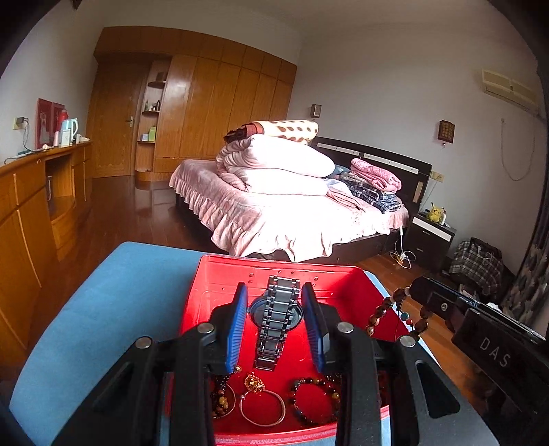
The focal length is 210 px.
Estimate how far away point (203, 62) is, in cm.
230.1
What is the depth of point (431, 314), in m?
0.110
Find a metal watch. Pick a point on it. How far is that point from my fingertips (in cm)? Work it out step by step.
Where the fingertips would meet: pixel (274, 288), depth ≈ 13.1 cm
Metal watch: pixel (283, 291), depth ≈ 10.5 cm
Ahead = object depth - fingertip depth = 10.5 - 13.1 = -2.6 cm
Right of the fingertips ≈ 0.5 cm
Down from the fingertips ≈ -0.5 cm
Total distance = sqrt(ahead^2 + right^2 + down^2) = sqrt((-2.6)^2 + 0.5^2 + (-0.5)^2) = 2.7 cm
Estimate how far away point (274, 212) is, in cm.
94.4
